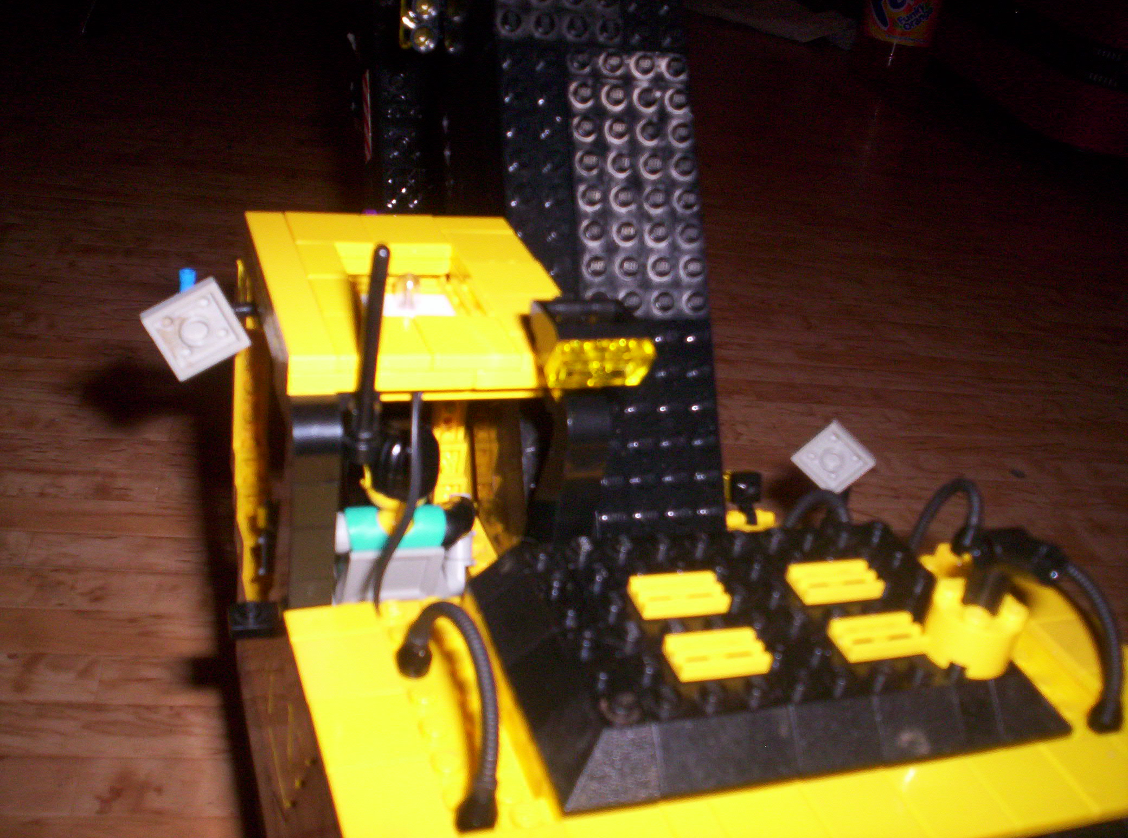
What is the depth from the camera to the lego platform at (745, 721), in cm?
21.5
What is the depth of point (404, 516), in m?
0.20
